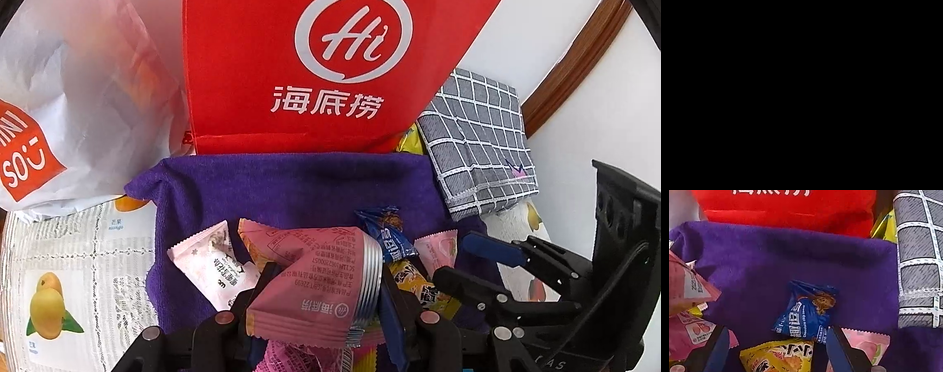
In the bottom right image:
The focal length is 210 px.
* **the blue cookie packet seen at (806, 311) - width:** 0.042 meters
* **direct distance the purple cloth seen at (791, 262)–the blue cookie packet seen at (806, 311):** 0.075 meters
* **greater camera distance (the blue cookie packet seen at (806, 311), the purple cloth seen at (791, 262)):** the purple cloth
